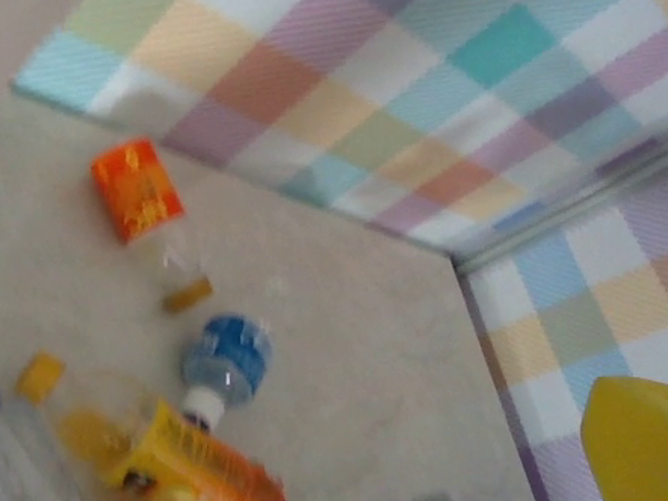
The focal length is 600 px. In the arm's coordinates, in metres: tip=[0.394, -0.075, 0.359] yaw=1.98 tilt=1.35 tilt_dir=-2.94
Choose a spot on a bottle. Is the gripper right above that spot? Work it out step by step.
Bottle: pixel (222, 368)
Spot straight below the gripper: below the image
Gap right in the image ~ 0.187 m
Gap up in the image ~ 0.196 m
Image right, in the arm's axes = (cos(yaw), sin(yaw)) = (cos(1.98), sin(1.98)) = (-0.398, 0.917)
Image up, in the arm's axes = (-sin(yaw), cos(yaw)) = (-0.917, -0.398)
Move = gap right * image right + gap up * image up = 0.187 * (-0.398, 0.917) + 0.196 * (-0.917, -0.398) = (-0.254, 0.093) m
Target = tip + move = (0.394, -0.075) + (-0.254, 0.093) = (0.140, 0.018) m
Distance to move = sqrt((-0.254)**2 + 0.093**2) = 0.270 m
Lined up (within 0.02 m)? 0.270 >= 0.02, so no
